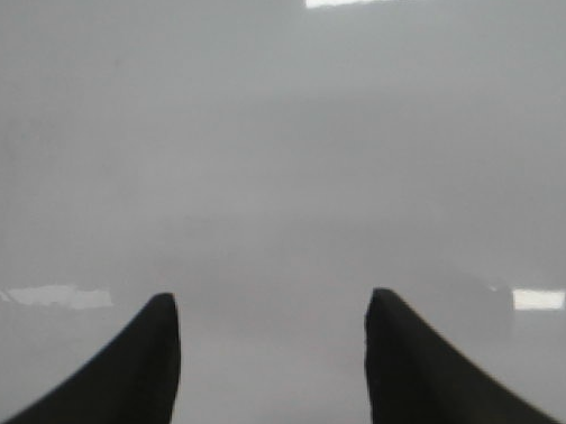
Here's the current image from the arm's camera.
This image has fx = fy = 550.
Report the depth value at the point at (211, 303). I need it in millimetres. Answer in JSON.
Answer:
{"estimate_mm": 252}
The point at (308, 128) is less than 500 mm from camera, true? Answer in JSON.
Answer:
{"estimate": true}
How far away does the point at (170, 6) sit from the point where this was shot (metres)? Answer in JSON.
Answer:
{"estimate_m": 0.252}
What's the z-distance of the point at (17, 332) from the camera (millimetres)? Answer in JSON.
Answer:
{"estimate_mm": 272}
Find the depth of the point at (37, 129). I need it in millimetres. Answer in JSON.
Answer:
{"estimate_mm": 266}
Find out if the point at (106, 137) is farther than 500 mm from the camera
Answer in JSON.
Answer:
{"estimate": false}
